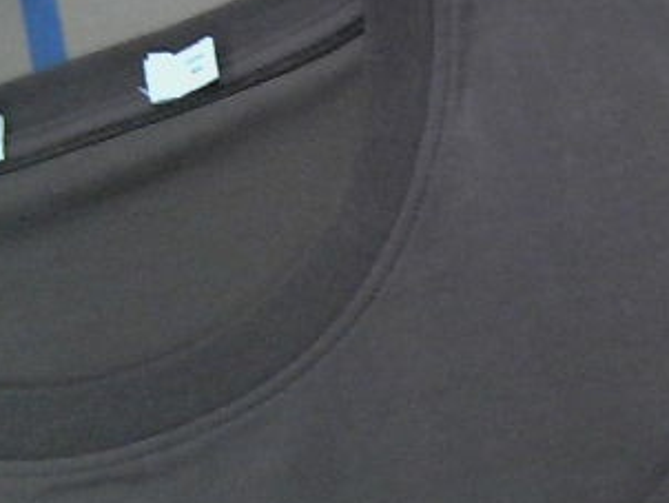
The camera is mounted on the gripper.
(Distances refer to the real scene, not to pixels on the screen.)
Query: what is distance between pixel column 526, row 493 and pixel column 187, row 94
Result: 12.7 cm.
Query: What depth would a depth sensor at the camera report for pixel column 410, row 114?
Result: 24.2 cm.
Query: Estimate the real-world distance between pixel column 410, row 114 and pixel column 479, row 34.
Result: 2.5 cm.
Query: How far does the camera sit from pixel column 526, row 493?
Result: 21.9 cm.
